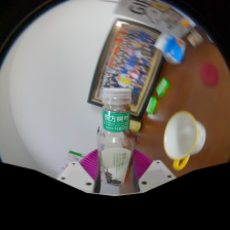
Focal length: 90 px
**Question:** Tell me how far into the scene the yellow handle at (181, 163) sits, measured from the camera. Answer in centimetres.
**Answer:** Around 14.2 cm.

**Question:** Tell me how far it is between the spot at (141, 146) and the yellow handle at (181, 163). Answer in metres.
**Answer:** It's about 0.307 m.

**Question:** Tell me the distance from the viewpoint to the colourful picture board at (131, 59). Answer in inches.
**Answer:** About 16.2 in from the camera.

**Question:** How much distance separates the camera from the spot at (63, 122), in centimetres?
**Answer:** The spot at (63, 122) sits about 66.4 cm away.

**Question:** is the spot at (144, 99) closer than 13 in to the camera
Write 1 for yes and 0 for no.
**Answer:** 0

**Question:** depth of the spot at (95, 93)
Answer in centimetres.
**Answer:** 51.2 cm or so.

